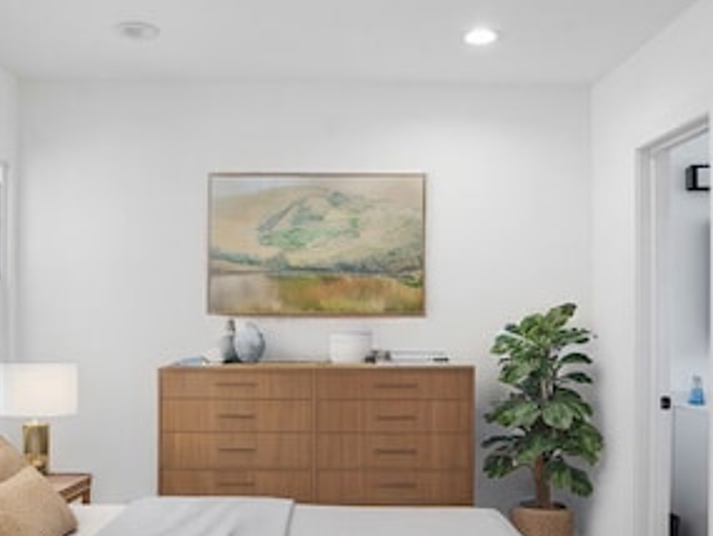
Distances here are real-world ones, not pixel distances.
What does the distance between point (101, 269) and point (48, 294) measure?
0.33 meters

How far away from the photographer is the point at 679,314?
4788 millimetres

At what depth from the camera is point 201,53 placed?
4178 millimetres

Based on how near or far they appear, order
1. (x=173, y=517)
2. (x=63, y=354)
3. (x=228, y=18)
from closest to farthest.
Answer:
(x=173, y=517), (x=228, y=18), (x=63, y=354)

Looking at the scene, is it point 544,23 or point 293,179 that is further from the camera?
point 293,179

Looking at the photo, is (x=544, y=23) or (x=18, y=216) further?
(x=18, y=216)

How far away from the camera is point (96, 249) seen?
4.63 metres

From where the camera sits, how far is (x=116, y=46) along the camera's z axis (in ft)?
13.3

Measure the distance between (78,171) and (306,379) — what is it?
1.79 metres

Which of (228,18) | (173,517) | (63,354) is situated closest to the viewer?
(173,517)

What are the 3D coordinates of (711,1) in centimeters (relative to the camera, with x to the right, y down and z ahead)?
(141, -105, 342)

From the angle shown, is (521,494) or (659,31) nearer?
(659,31)

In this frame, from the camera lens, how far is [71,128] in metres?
4.66

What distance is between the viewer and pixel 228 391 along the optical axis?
165 inches

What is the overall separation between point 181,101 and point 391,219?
1368 millimetres

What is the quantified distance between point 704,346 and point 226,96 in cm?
307

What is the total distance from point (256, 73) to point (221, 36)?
24.7 inches

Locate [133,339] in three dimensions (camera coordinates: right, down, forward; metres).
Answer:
(-1.27, 0.41, 4.60)

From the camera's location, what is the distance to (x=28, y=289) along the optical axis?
4.59 meters

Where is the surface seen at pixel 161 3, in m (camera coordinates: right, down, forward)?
(-0.83, -1.11, 3.52)

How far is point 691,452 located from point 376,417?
167 centimetres

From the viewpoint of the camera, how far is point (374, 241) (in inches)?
185

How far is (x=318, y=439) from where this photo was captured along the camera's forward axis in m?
4.20
